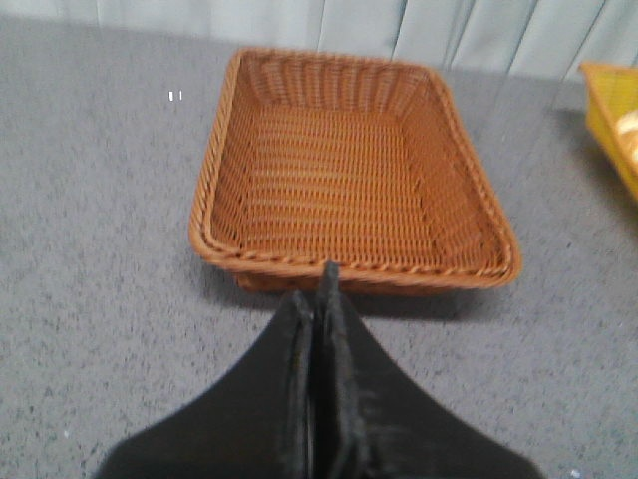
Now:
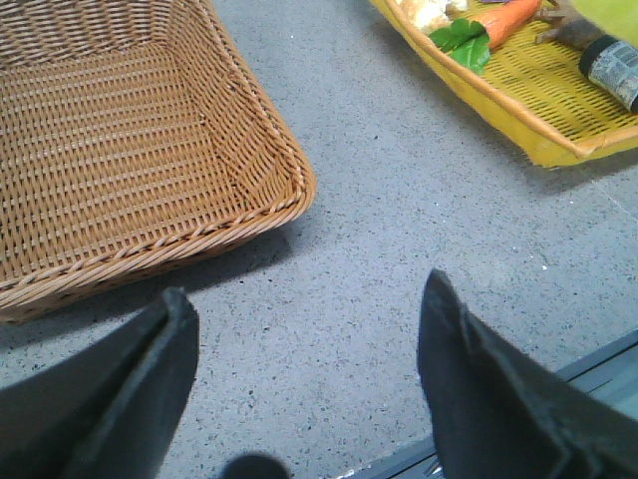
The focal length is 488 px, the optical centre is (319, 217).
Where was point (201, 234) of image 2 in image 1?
[418, 272]
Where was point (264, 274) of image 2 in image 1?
[443, 326]
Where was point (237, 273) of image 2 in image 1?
[420, 317]
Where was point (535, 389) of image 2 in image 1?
on the gripper
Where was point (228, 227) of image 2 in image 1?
[438, 274]
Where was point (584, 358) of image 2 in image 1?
out of view
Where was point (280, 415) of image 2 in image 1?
hidden
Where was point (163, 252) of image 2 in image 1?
[387, 273]
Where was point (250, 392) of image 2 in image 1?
hidden
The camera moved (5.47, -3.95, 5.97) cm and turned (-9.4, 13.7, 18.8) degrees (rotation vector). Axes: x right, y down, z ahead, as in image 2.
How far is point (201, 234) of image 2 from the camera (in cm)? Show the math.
Match in image 1: (418, 272)
Lens distortion: small
Corrected for the turn = (418, 272) rotated by (9.4, -13.7, -18.8) degrees = (301, 177)
Disparity in x = 301 − 201 = 100 px
Pixels from centre = 301 − 319 = -18 px
Depth = (focal length × move right − pixels from centre × move ahead) / disparity = (488 × 5.47 − (-18) × 5.97) / 100 = (2669.36 − (-107.46)) / 100 = 2776.82 / 100 = 27.8 cm
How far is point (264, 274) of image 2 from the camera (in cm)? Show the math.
Match in image 1: (443, 326)
Lens distortion: small
Corrected for the turn = (443, 326) rotated by (9.4, -13.7, -18.8) degrees = (338, 218)
Disparity in x = 338 − 264 = 74 px
Pixels from centre = 338 − 319 = 19 px
Depth = (focal length × move right − pixels from centre × move ahead) / disparity = (488 × 5.47 − 19 × 5.97) / 74 = (2669.36 − 113.43) / 74 = 2555.93 / 74 = 34.5 cm
